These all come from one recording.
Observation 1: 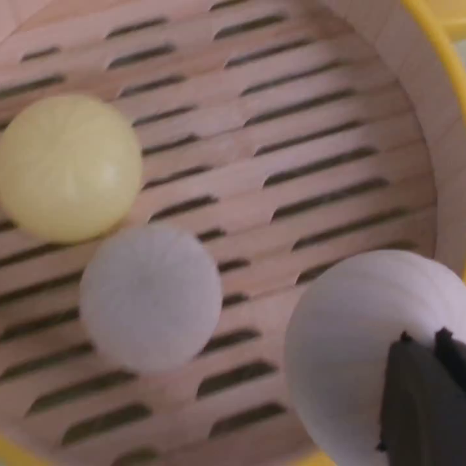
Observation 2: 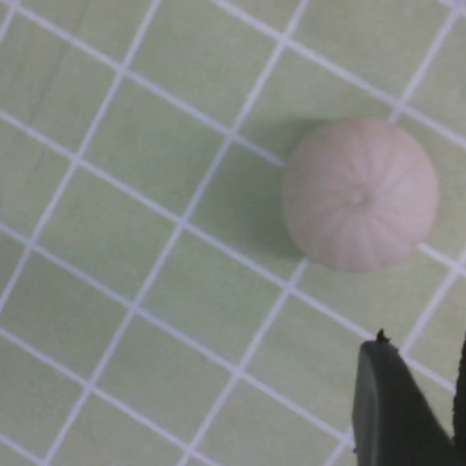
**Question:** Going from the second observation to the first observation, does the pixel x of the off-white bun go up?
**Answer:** no

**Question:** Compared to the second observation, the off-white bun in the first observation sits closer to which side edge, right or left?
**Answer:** left

